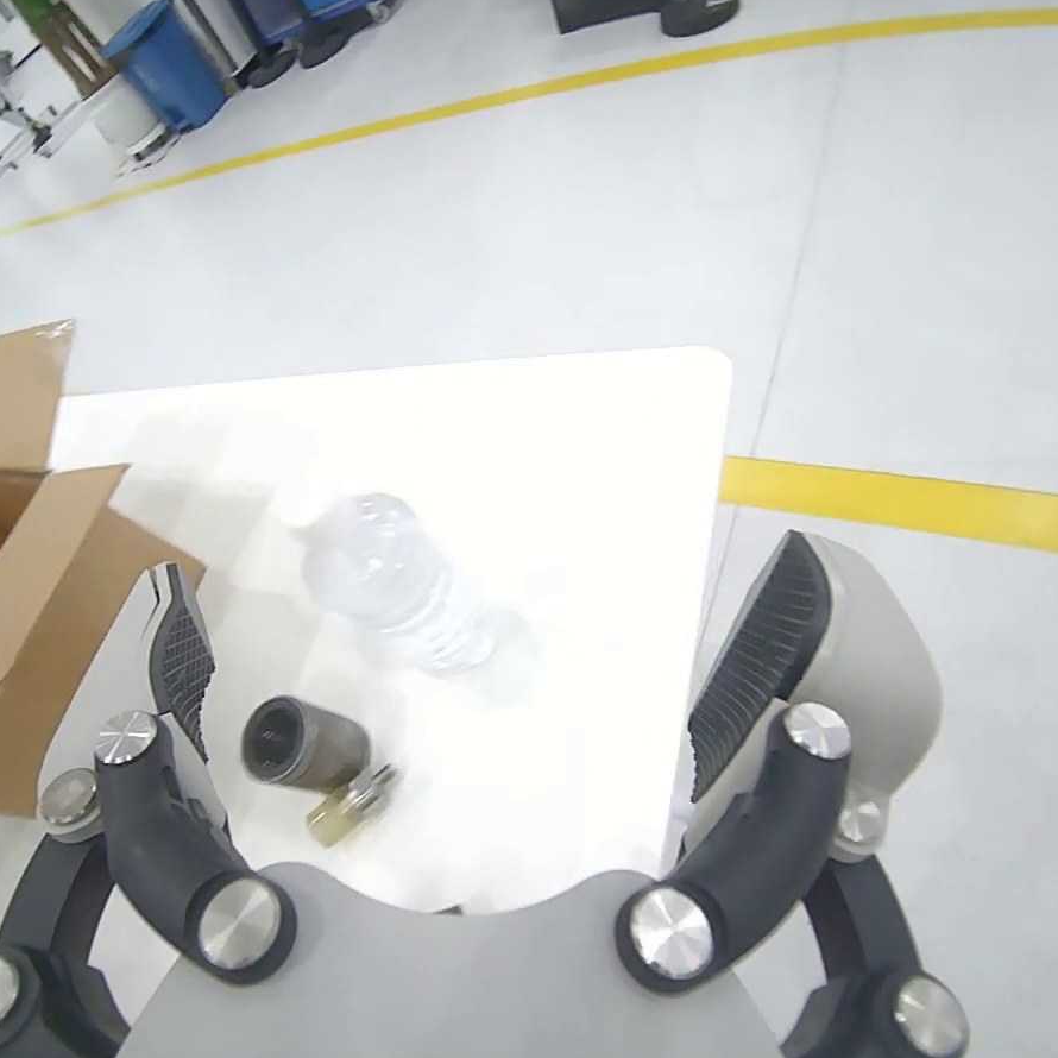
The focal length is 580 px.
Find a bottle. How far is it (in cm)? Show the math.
Location: (372, 566)
Edges: (357, 623), (443, 555)
Span in the image = √((443 - 357)² + (623 - 555)²) = 110 px
Real span ≈ 5.6 cm
Depth = focal length · real span / span in the image = 580 · 5.6 / 110 = 29.5 cm
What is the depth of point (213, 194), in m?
2.52
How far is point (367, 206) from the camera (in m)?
1.99
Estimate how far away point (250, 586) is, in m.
0.51
